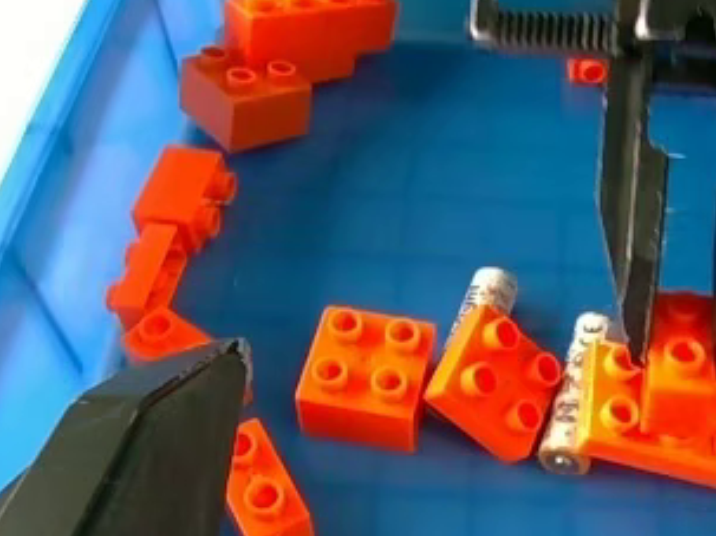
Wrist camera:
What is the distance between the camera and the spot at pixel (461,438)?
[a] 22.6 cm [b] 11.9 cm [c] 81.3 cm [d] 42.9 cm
a
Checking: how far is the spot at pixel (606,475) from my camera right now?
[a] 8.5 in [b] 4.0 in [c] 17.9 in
a
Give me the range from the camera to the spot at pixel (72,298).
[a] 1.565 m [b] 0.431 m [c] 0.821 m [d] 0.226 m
d
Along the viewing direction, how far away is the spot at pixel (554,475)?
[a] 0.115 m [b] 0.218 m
b
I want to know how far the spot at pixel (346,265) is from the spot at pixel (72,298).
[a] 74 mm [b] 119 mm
a
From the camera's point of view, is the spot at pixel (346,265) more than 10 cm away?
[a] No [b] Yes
b
